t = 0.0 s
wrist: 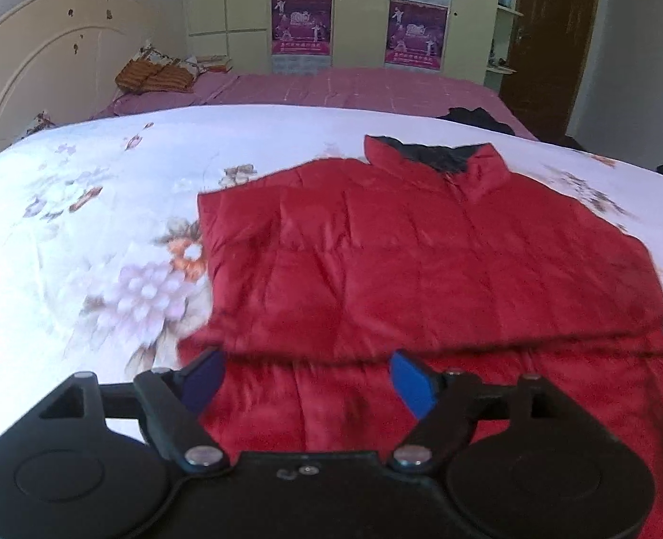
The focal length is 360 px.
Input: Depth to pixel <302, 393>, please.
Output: 17.8 cm
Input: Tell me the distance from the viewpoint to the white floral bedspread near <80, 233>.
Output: 28.3 cm
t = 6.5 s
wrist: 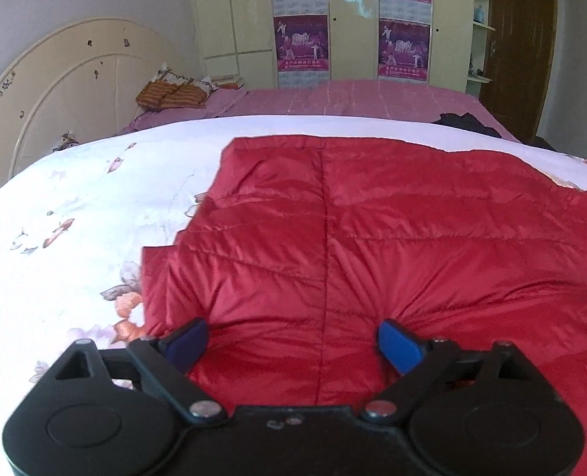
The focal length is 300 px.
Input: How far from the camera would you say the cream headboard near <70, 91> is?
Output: 80.3 cm
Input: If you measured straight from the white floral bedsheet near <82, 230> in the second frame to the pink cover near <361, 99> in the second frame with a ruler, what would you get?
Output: 131.8 cm
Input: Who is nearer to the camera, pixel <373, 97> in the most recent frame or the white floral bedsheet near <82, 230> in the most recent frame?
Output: The white floral bedsheet near <82, 230> in the most recent frame
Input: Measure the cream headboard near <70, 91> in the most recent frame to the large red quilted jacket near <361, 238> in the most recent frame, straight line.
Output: 125.4 cm
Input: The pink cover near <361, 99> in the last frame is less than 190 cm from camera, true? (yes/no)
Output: Yes
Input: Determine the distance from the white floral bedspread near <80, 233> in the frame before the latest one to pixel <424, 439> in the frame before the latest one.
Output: 35.0 cm
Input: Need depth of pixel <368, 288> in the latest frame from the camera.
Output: 15.7 cm
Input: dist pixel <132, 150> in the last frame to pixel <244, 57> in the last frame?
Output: 195.5 cm
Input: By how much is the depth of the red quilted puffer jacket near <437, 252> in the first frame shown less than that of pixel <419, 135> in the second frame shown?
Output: 9.8 cm
